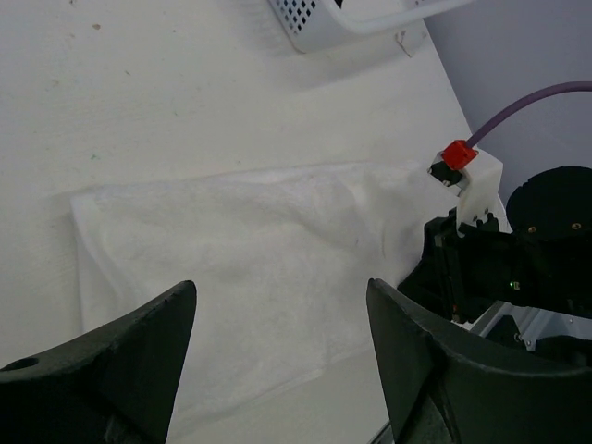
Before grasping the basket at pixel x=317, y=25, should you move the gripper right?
yep

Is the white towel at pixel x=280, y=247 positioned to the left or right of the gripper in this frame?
left

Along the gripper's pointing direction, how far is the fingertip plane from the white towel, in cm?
~15 centimetres

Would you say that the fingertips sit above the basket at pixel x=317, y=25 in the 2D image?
nope

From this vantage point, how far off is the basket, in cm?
~39 centimetres

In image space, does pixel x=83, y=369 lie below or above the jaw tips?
below

